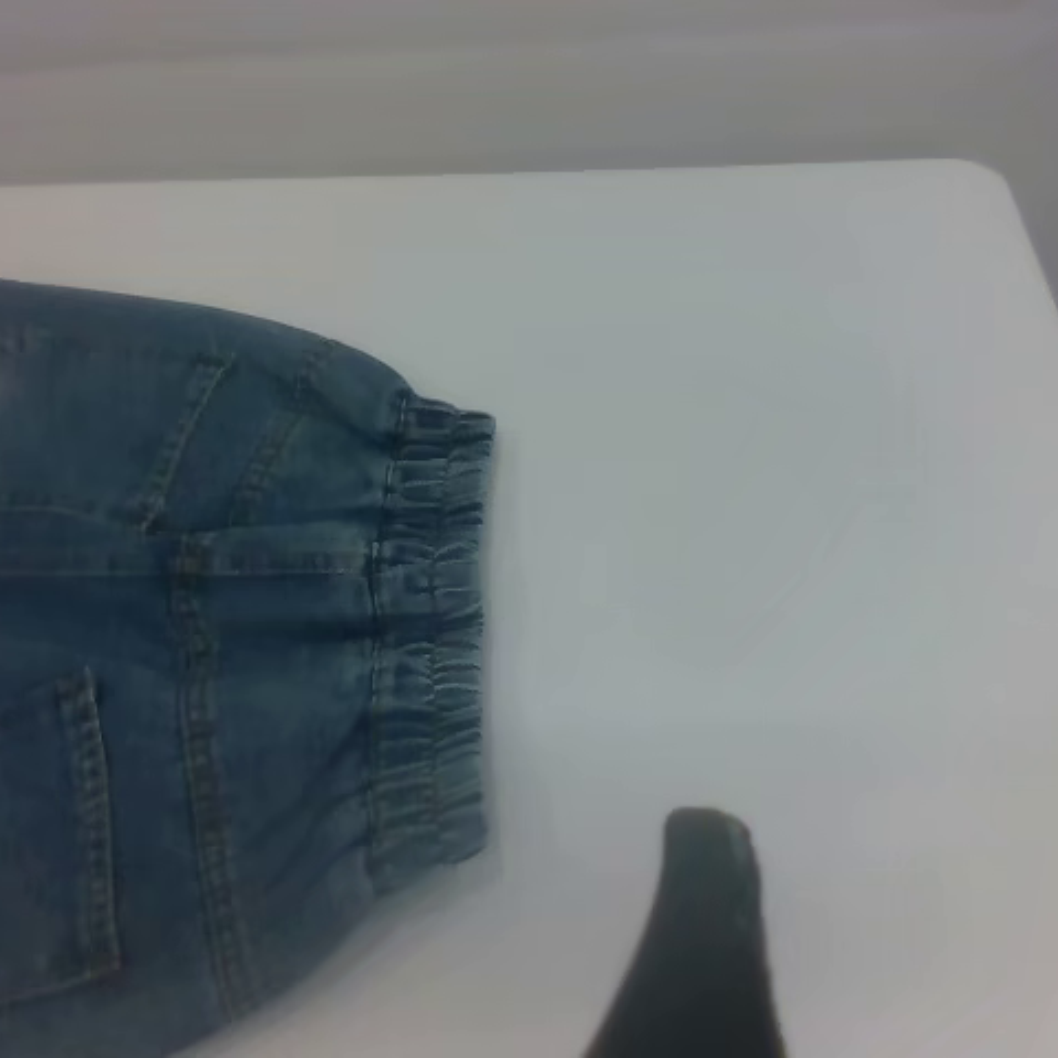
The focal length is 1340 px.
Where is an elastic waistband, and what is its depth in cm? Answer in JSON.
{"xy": [424, 739], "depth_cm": 49.6}
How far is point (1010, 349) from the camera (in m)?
0.643
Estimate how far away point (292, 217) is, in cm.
72.2
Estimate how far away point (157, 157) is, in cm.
81.7
